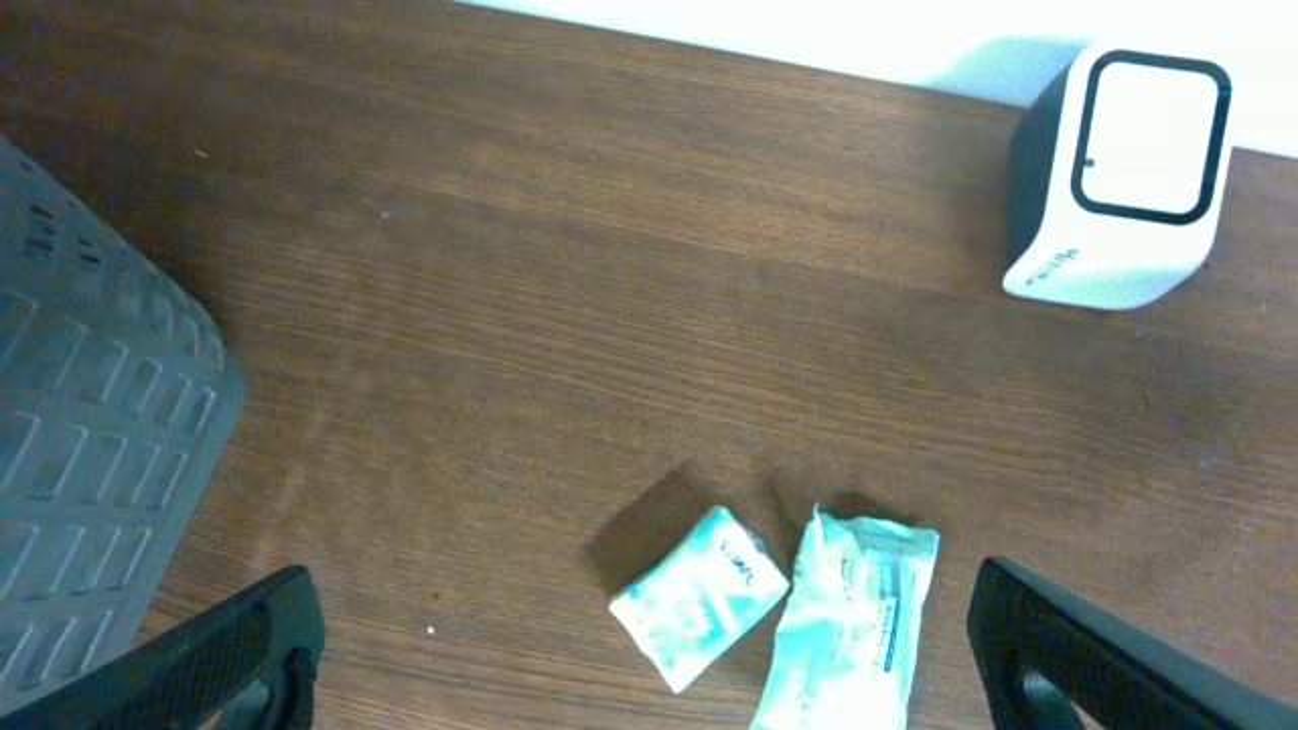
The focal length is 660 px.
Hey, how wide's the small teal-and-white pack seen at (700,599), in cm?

5.1 centimeters.

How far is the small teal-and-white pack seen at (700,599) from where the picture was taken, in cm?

31.7 centimeters.

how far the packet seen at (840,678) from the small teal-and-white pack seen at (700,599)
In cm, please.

7.2 centimeters.

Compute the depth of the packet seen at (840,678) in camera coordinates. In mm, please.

301 millimeters.

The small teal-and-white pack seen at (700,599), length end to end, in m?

0.077 meters.

